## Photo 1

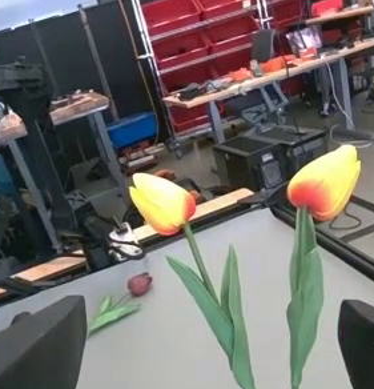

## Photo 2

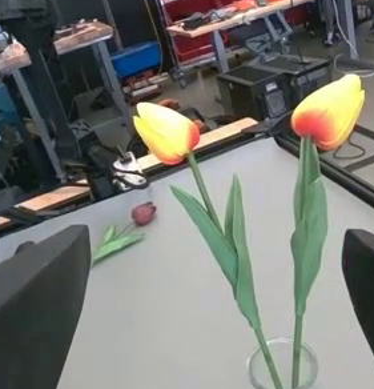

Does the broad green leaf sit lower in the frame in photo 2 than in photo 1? No
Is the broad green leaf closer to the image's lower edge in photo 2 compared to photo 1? No
